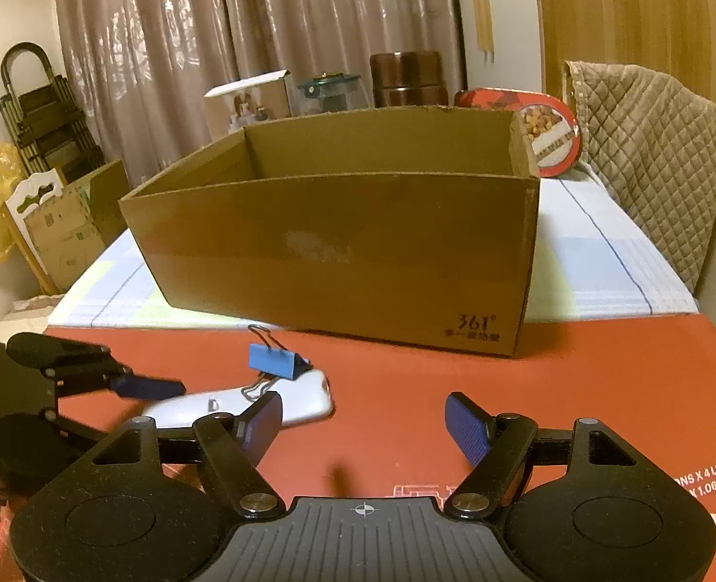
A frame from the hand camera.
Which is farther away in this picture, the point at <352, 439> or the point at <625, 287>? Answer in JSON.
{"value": "point at <625, 287>"}
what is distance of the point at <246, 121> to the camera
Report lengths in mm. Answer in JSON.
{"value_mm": 503}
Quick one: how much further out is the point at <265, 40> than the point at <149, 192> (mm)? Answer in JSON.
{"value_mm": 855}
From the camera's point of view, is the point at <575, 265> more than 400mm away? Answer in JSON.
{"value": false}
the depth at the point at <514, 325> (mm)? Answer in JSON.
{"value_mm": 218}
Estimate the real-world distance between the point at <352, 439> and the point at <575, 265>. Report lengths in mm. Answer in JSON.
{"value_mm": 265}
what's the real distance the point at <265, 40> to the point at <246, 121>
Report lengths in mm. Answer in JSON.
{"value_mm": 1014}
